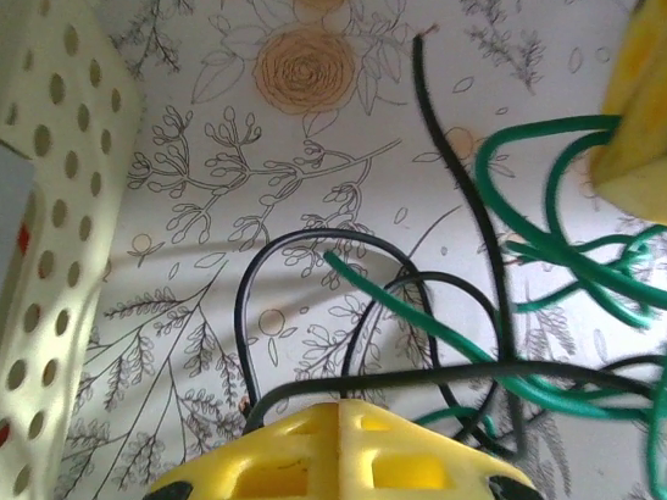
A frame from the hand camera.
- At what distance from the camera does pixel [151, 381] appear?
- Approximately 0.158 meters
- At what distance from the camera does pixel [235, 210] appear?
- Approximately 0.171 meters
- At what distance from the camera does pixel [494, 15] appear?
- Approximately 0.188 meters
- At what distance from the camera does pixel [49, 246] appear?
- Approximately 0.128 meters
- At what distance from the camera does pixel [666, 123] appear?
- Approximately 0.078 meters
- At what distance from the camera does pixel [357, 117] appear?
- Approximately 0.179 meters
